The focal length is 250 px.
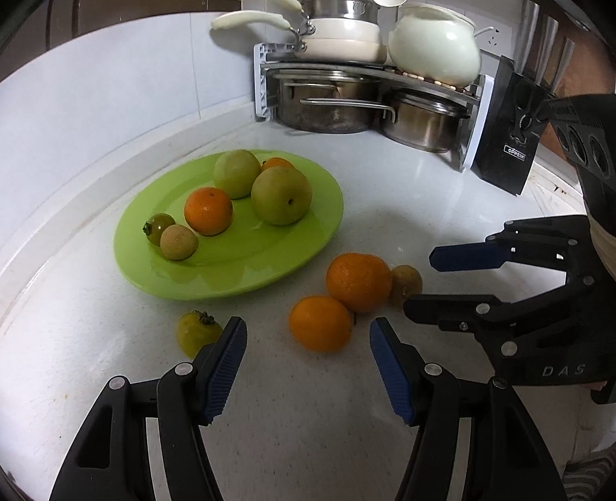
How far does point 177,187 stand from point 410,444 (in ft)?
1.014

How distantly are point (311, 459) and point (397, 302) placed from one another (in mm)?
109

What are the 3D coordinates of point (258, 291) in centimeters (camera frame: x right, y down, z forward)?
(-3.4, 2.8, 16.4)

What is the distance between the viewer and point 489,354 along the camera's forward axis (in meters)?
0.072

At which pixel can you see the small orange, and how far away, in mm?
[320, 323], 123 mm

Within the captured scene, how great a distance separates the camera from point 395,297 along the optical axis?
0.494 ft

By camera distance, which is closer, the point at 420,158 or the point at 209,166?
the point at 209,166

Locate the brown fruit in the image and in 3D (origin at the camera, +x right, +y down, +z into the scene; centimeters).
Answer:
(409, 281), at (6.5, 1.9, 14.6)

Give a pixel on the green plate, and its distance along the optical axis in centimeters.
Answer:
(319, 235), 18.0 centimeters

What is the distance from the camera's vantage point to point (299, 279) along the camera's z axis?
0.173 metres

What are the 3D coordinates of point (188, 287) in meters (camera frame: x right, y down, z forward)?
(-0.078, 0.023, 0.144)

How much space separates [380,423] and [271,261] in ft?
0.401

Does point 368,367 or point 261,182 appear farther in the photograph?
point 261,182

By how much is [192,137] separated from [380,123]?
0.334 m

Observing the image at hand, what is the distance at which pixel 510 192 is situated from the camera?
0.299 metres

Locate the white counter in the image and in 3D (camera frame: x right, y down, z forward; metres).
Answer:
(311,427), at (0.002, 0.092, 0.104)

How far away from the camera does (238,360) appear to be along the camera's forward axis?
9.8 cm

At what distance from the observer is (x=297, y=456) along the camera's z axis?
0.092m

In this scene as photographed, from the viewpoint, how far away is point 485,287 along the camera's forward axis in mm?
168

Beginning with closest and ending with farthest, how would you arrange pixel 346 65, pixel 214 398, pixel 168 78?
pixel 214 398 → pixel 168 78 → pixel 346 65

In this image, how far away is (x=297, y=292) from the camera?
0.165 m

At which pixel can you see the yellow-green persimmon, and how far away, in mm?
[197, 333], 117 mm
